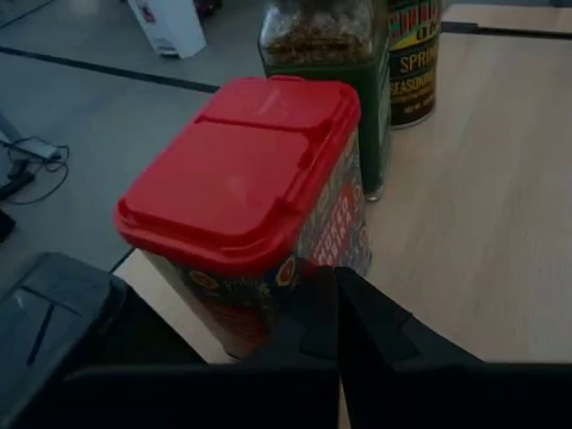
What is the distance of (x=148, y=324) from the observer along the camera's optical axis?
3.53 inches

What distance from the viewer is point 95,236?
158.5 centimetres

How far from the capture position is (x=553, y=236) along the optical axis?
14.9cm

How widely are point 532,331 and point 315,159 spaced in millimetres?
99

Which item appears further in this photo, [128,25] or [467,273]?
[128,25]

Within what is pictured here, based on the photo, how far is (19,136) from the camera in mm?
2184

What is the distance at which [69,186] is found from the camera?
1.847m

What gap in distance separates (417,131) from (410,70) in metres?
0.034

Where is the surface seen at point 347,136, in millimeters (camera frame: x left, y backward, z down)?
(-17, -107, -22)

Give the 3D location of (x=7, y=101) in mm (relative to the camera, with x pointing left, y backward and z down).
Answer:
(1839, -2612, -745)

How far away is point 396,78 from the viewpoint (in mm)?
187

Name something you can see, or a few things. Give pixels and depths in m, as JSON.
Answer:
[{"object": "red tin", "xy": [246, 204], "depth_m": 0.088}]

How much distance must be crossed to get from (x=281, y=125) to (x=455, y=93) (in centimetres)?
16.1

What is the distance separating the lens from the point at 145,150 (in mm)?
1911

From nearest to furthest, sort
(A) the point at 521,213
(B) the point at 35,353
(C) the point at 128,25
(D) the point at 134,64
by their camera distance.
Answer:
1. (B) the point at 35,353
2. (A) the point at 521,213
3. (D) the point at 134,64
4. (C) the point at 128,25

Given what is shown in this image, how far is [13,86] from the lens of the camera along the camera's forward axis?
2.771 meters

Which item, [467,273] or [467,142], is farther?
[467,142]

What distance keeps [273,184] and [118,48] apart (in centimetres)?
321.9
